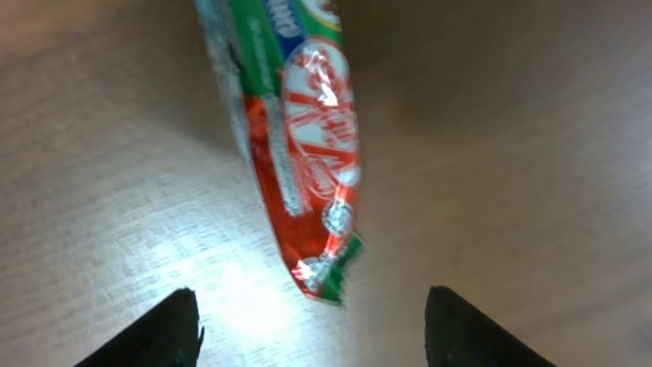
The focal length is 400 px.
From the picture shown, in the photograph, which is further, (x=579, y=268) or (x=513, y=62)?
(x=579, y=268)

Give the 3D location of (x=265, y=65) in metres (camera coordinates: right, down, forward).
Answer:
(-0.015, -0.029, 0.097)

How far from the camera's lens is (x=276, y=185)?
0.349ft

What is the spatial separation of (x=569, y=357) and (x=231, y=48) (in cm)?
18.8

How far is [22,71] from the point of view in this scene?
0.368 ft

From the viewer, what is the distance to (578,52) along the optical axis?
5.29 inches

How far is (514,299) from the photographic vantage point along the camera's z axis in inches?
6.51

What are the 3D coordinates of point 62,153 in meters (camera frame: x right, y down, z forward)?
(-0.083, -0.010, 0.121)

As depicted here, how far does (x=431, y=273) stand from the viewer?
0.156 meters

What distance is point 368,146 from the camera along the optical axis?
135mm

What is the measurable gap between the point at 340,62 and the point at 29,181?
0.344ft

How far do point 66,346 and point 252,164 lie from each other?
0.108 metres

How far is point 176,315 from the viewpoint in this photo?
0.275 ft

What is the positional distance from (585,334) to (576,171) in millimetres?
76

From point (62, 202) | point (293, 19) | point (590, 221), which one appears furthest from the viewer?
point (590, 221)

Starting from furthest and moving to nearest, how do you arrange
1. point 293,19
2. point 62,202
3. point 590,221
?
1. point 590,221
2. point 62,202
3. point 293,19

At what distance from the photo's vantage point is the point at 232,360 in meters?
0.157

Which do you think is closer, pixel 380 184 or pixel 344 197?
pixel 344 197

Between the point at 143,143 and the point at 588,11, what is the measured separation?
148mm

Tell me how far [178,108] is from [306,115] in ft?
0.148

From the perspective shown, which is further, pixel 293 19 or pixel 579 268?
pixel 579 268

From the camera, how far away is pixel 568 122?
0.467 feet

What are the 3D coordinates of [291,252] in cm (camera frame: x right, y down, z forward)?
(-1.0, 1.9, 11.0)
